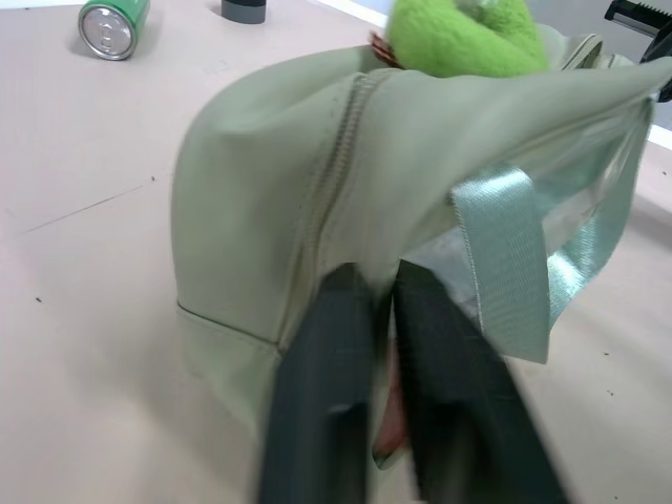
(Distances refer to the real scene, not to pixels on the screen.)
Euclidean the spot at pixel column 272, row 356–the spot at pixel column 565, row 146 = 107 millimeters
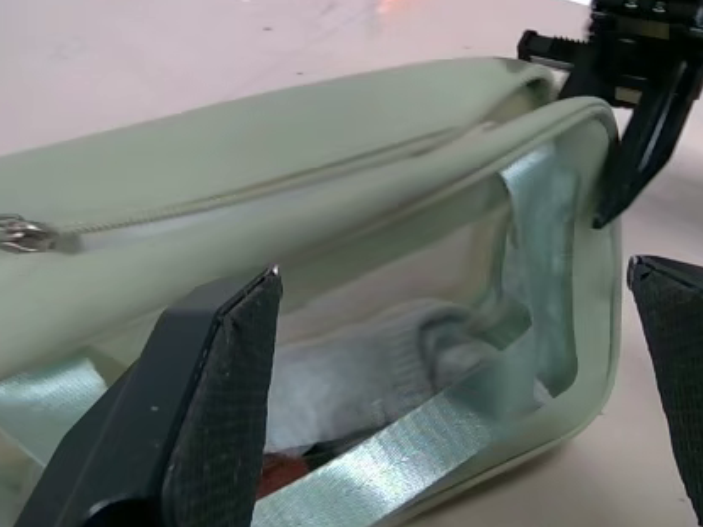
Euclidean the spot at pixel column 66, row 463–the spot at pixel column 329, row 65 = 500 millimeters
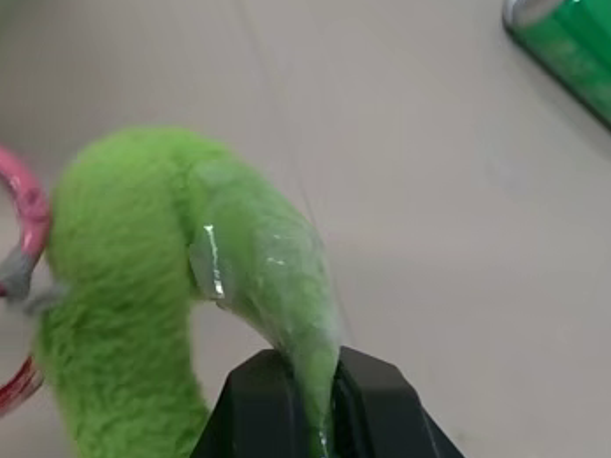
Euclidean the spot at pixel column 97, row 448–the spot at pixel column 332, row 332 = 34 millimeters
